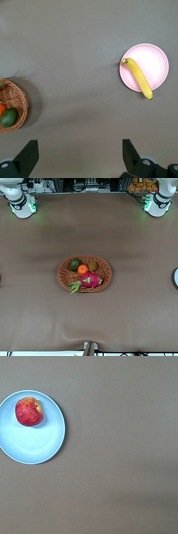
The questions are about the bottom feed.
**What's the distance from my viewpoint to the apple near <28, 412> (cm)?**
Maybe 50.4 cm.

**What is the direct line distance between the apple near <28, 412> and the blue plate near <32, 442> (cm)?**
It's about 12.7 cm.

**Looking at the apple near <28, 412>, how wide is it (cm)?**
I'd put it at 6.5 cm.

